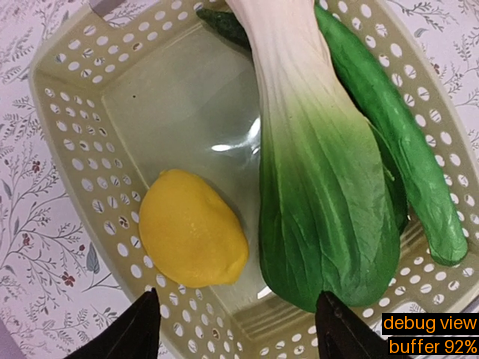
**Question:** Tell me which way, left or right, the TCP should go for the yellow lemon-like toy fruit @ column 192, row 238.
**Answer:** left

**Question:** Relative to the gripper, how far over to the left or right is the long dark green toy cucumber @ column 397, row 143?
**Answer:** right by 0.097m

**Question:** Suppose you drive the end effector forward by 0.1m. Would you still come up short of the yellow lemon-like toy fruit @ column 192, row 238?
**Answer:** no

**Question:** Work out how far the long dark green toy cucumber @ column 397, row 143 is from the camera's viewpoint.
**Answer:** 0.135m

